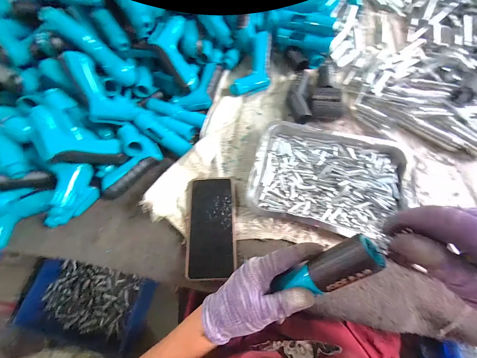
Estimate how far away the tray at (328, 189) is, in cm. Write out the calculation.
Edges: (249, 171), (407, 200)
Physical size ≈ 26.9 cm
Size in the image = √((407 - 249)² + (200 - 171)²) = 161 px
Focal length ≈ 210 px
Depth = focal length · physical size / size in the image = 210 · 26.9 / 161 = 35.1 cm
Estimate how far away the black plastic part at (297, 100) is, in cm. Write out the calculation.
Edges: (302, 70), (304, 123)
Physical size ≈ 10.9 cm
Size in the image = √((304 - 302)² + (123 - 70)²) = 53 px
Depth = focal length · physical size / size in the image = 210 · 10.9 / 53 = 43.2 cm
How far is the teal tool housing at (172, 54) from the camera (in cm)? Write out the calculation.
Edges: (171, 16), (189, 90)
Physical size ≈ 14.8 cm
Size in the image = √((189 - 171)² + (90 - 16)²) = 76 px
Depth = focal length · physical size / size in the image = 210 · 14.8 / 76 = 40.9 cm
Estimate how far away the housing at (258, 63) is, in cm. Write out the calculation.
Edges: (267, 31), (238, 95)
Physical size ≈ 15.0 cm
Size in the image = √((267 - 238)² + (95 - 31)²) = 70 px
Depth = focal length · physical size / size in the image = 210 · 15.0 / 70 = 45.0 cm
